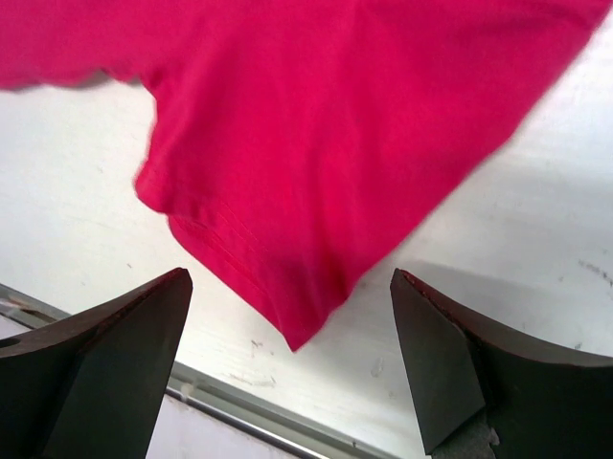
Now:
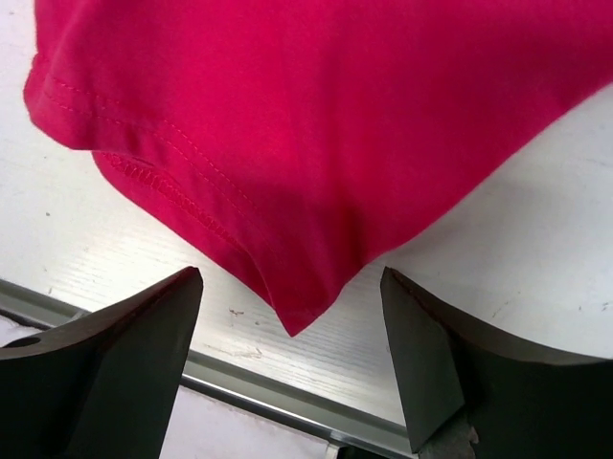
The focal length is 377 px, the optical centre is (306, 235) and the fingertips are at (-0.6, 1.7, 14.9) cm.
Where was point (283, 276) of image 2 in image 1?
[288, 305]
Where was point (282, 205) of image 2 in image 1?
[287, 253]
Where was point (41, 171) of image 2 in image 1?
[131, 233]
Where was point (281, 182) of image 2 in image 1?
[286, 238]
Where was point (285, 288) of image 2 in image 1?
[290, 314]
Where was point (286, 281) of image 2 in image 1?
[291, 308]
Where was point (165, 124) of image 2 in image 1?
[216, 200]
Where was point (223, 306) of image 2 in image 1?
[246, 338]
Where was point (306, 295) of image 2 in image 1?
[304, 318]
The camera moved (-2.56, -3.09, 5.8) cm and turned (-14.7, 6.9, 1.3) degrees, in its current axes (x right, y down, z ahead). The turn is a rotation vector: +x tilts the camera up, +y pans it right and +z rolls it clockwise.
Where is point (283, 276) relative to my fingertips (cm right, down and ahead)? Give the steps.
In image 1: (288, 305)
Lens distortion: small
Corrected for the turn = (288, 305) rotated by (14.7, -6.9, -1.3) degrees = (243, 209)
Parallax in y = 209 − 276 = -67 px
Pixels from centre = 209 − 235 = -26 px
Depth = (focal length × move down − pixels from centre × move ahead) / parallax = (377 × (-3.09) − (-26) × 5.8) / (-67) = (-1164.93 − (-150.8)) / (-67) = -1014.13 / (-67) = 15.1 cm
Right of the camera = (x − centre x) × depth / focal length = (283 − 306) × 15.1 / 377 = -0.9 cm
Down from the camera = (y − centre y) × depth / focal length = (276 − 235) × 15.1 / 377 = 1.6 cm
Offset = (right, down, depth) − fingertips = (-0.9, 1.6, 15.1) − (-0.6, 1.7, 14.9) = (-0.3, -0.1, 0.2) cm
Between the fingers? yes
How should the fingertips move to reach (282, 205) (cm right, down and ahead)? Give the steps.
In image 1: (287, 253)
Lens distortion: small
Corrected for the turn = (287, 253) rotated by (14.7, -6.9, -1.3) degrees = (239, 156)
Parallax in y = 156 − 205 = -49 px
Pixels from centre = 156 − 235 = -79 px
Depth = (focal length × move down − pixels from centre × move ahead) / parallax = (377 × (-3.09) − (-79) × 5.8) / (-49) = (-1164.93 − (-458.2)) / (-49) = -706.73 / (-49) = 14.4 cm
Right of the camera = (x − centre x) × depth / focal length = (282 − 306) × 14.4 / 377 = -0.9 cm
Down from the camera = (y − centre y) × depth / focal length = (205 − 235) × 14.4 / 377 = -1.1 cm
Offset = (right, down, depth) − fingertips = (-0.9, -1.1, 14.4) − (-0.6, 1.7, 14.9) = (-0.3, -2.8, -0.5) cm
Between the fingers? no
